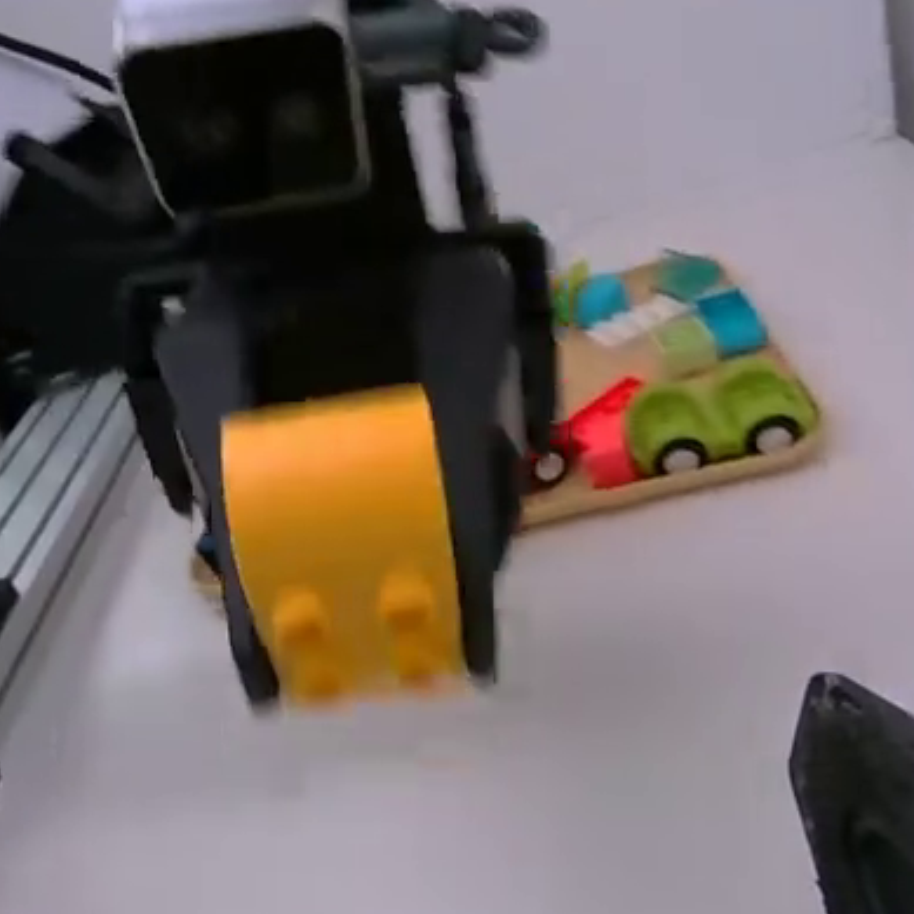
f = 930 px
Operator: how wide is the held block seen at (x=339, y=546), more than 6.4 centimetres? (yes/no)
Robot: No.
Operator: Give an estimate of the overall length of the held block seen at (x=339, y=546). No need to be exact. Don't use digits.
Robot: Five centimetres.
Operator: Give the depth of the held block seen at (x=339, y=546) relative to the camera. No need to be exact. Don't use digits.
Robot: Fourteen centimetres.
